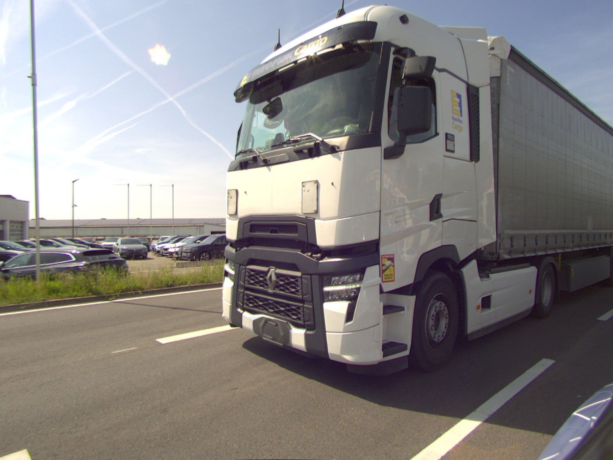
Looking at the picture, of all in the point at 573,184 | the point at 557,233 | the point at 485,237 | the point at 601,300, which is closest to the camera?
the point at 485,237

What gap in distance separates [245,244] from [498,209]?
342 cm

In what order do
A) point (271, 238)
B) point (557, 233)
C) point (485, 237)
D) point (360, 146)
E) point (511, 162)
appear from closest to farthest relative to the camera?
point (360, 146)
point (271, 238)
point (485, 237)
point (511, 162)
point (557, 233)

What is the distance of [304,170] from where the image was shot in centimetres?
378

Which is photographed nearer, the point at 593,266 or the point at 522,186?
the point at 522,186

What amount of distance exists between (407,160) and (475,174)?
1514mm

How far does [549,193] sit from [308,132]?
492 centimetres

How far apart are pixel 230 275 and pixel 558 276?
6.88 meters

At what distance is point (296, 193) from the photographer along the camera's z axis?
3.85 meters

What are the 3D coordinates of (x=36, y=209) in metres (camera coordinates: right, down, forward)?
(-6.09, -0.45, 8.19)

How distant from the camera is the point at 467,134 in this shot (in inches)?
182

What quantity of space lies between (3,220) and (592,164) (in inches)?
2379

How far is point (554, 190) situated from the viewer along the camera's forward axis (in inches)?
266

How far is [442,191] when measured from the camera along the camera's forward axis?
166 inches

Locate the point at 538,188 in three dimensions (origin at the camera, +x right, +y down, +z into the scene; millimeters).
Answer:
(3628, -625, 6231)

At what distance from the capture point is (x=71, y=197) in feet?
131

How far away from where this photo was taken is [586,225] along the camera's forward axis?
27.0 ft

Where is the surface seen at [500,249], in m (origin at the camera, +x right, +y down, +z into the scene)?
(2.59, 0.26, 5.31)

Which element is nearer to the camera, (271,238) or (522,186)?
(271,238)

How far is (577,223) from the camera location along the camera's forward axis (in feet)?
25.5

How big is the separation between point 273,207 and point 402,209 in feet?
4.39

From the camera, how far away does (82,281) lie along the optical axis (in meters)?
7.88

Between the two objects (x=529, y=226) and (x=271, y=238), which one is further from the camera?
(x=529, y=226)
